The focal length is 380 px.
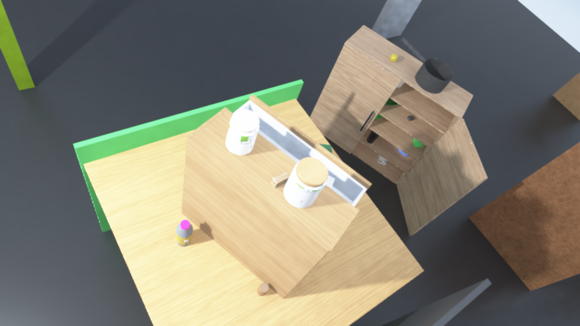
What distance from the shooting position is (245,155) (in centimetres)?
102.9

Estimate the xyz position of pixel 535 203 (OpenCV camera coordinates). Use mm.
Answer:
(1364, 225, 2123)

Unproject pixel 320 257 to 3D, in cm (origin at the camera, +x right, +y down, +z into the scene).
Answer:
(7.9, 24.1, 97.8)

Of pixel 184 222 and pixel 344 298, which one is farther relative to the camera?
pixel 344 298

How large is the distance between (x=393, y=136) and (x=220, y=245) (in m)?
1.41

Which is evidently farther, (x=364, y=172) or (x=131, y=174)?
(x=364, y=172)

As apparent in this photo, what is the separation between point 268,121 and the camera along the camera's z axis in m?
1.18

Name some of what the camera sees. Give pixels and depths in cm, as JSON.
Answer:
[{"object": "cylinder", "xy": [263, 289], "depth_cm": 125.9}, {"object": "bottle", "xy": [184, 233], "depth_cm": 123.3}, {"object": "jar", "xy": [305, 182], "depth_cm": 88.9}]

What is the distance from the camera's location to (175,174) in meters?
1.45

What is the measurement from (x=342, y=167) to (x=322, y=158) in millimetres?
63

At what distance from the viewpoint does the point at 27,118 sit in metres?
2.09

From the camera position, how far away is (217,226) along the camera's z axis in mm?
1255

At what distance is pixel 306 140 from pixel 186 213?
0.53 m

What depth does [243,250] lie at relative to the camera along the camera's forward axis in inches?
49.29

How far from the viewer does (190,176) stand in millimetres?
1142

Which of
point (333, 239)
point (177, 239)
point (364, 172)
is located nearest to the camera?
point (333, 239)

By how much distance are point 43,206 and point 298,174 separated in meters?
1.56

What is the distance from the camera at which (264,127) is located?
1208mm
